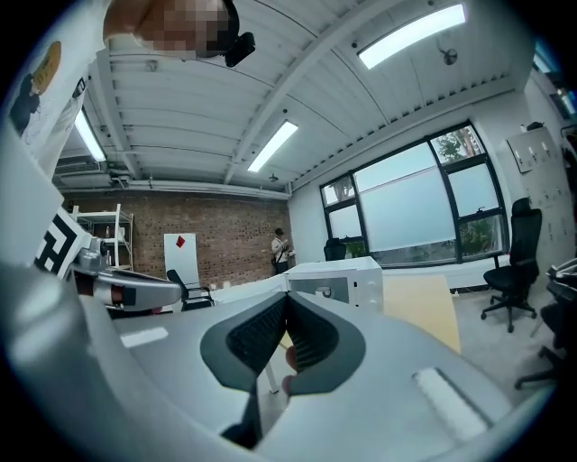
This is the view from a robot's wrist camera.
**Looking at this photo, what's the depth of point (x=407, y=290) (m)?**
0.65 meters

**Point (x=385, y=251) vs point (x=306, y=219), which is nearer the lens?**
point (x=385, y=251)

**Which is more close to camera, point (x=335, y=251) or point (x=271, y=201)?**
point (x=335, y=251)

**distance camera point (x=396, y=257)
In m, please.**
2.40 meters

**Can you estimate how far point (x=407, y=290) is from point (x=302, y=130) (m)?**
2.60 meters

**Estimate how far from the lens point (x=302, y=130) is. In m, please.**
2.11 meters

